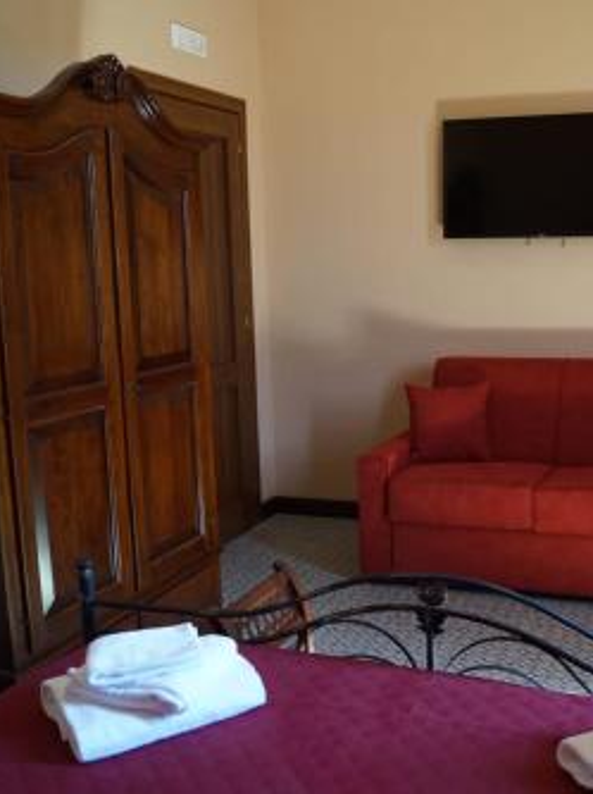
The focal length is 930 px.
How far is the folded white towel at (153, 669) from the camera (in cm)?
157.0
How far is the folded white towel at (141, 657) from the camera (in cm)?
164.4
